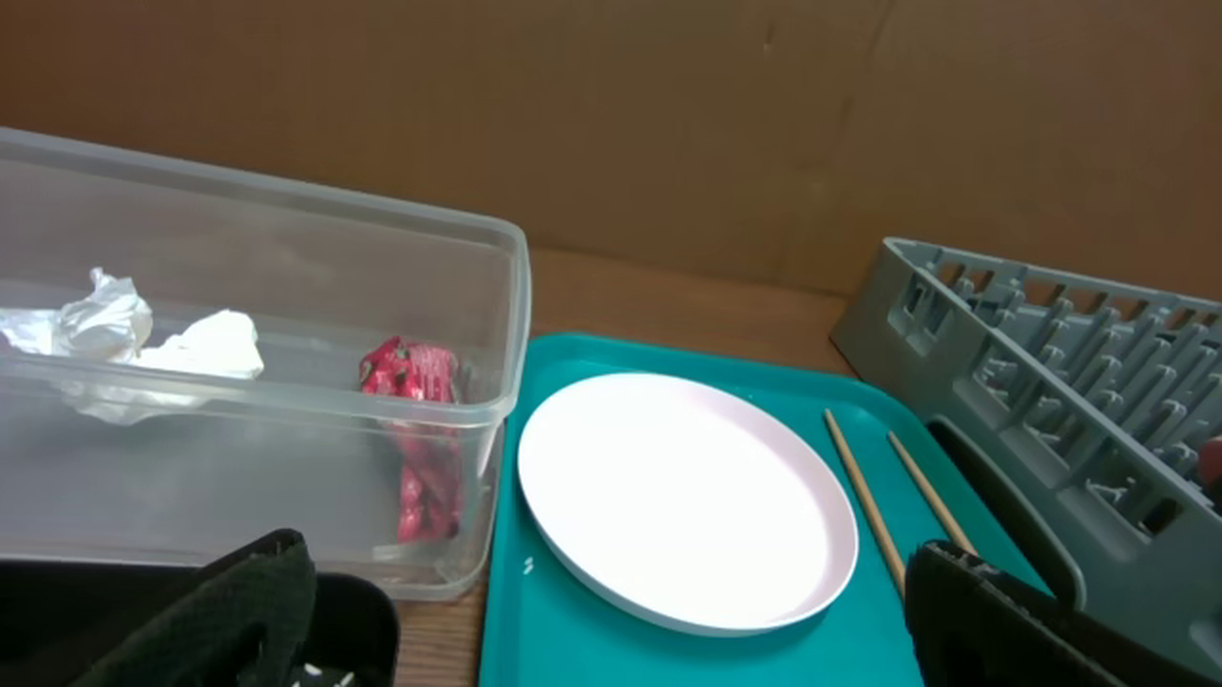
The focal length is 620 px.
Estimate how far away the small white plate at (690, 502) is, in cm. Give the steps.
Real span ~ 18.1 cm
Edge pixels: (521, 443), (852, 570)
Span in pixels = sqrt((852 - 521)**2 + (570 - 443)**2) = 355 px
Distance from the camera = focal length * real span / span in pixels = 620 * 18.1 / 355 = 31.6 cm
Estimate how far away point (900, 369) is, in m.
0.49
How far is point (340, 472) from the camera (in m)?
0.23
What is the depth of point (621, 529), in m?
0.31
